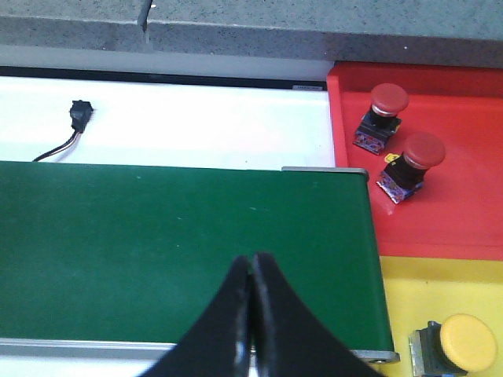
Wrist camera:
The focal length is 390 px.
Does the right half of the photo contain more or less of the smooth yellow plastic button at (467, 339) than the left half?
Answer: More
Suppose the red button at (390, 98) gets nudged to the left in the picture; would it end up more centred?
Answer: Yes
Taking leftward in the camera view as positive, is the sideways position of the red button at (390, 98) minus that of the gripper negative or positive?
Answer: Negative
